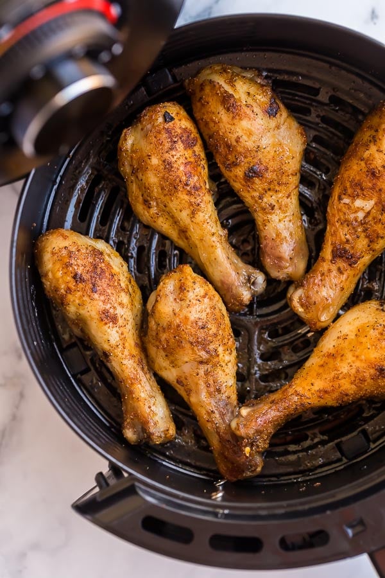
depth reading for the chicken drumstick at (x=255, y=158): 0.503 meters
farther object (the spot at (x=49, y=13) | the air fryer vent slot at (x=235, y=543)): the air fryer vent slot at (x=235, y=543)
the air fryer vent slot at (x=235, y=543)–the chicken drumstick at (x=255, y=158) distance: 0.208 meters
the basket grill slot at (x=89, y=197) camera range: 0.541 meters
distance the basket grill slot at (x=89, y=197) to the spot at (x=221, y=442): 0.163 meters
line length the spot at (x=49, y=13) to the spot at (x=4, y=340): 0.247 meters
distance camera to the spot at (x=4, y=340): 0.564 meters
